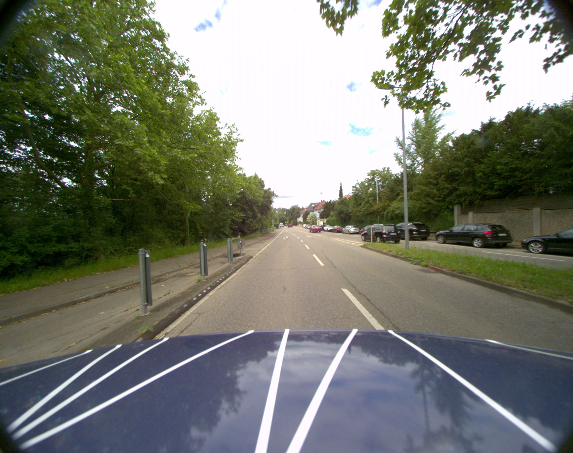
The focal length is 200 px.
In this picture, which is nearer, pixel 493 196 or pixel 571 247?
pixel 571 247

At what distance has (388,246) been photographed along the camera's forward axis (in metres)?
11.9

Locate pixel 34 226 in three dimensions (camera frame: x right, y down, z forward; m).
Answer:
(-9.55, -0.07, 7.59)

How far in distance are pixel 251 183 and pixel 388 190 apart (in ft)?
58.3

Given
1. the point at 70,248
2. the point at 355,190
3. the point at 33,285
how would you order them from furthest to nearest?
1. the point at 355,190
2. the point at 70,248
3. the point at 33,285

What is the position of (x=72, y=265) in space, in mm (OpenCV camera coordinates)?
(-8540, 1439, 7999)

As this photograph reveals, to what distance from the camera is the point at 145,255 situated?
35.3 ft

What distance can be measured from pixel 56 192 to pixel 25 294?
5131mm

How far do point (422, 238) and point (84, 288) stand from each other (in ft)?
74.2

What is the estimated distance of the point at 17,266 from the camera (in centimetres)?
633

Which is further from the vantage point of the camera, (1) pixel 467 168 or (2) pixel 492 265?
(1) pixel 467 168

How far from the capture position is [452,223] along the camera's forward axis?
18.2 metres

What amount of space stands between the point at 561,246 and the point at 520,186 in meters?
6.42

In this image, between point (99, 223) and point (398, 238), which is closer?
point (99, 223)

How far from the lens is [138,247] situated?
12632 mm

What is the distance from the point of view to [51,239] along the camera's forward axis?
8070 millimetres

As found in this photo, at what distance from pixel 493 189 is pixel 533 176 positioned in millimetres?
2532

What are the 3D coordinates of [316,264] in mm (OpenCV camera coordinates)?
(1236, 1543, 8617)

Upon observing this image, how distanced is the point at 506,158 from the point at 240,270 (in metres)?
18.5

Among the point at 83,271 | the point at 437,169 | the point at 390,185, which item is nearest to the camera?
the point at 83,271

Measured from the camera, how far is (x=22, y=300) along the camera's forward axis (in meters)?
5.26

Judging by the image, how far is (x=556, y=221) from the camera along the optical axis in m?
11.7

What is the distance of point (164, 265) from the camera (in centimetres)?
977
